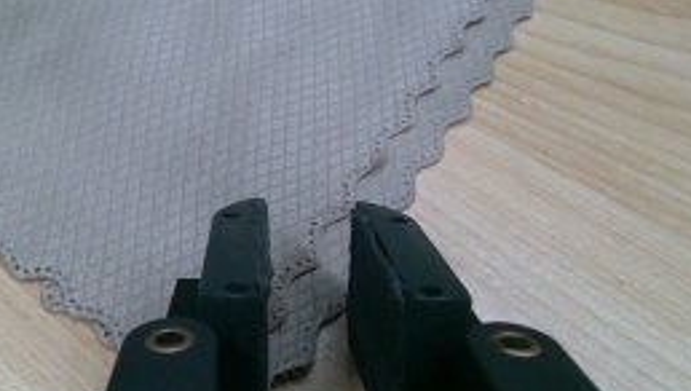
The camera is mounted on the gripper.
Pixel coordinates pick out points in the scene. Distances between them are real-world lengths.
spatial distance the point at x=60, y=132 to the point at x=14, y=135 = 9 millimeters
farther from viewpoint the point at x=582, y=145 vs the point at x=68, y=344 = The point at x=582, y=145
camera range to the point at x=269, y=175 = 113 millimeters
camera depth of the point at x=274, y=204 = 109 millimeters
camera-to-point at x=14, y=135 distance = 113 millimeters
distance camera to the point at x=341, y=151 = 119 millimeters
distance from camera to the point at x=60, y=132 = 115 millimeters
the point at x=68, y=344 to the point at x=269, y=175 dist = 50 millimeters
